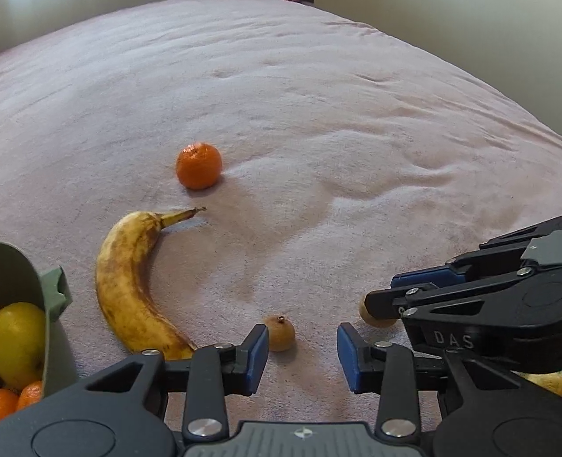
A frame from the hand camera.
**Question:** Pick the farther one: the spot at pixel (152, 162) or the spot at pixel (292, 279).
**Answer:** The spot at pixel (152, 162)

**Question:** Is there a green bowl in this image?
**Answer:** Yes

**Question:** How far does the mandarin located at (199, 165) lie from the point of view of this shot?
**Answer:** Roughly 30.6 cm

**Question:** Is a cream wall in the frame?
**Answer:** Yes

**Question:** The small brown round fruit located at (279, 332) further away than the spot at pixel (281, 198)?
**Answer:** No

